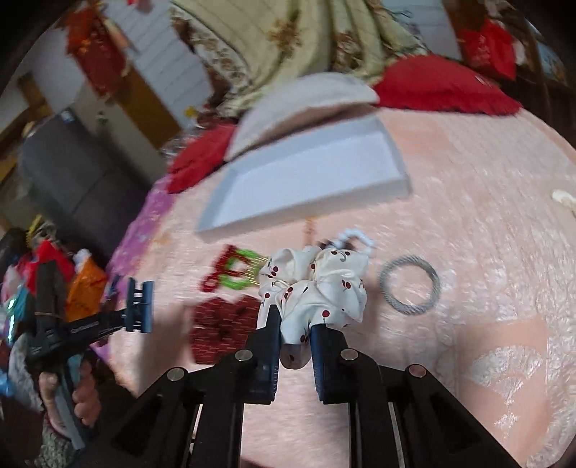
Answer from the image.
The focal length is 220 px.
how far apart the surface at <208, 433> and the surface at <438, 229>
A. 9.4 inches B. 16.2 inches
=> A. 9.4 inches
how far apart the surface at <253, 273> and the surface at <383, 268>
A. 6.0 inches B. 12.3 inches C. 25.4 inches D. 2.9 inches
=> A. 6.0 inches
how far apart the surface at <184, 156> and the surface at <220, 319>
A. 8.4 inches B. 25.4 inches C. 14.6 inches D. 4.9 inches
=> B. 25.4 inches
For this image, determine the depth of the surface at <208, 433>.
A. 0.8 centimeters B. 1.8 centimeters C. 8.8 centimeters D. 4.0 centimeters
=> D. 4.0 centimeters
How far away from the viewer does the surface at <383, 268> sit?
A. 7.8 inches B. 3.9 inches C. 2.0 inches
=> A. 7.8 inches
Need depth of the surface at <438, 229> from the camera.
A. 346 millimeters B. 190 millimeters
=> B. 190 millimeters
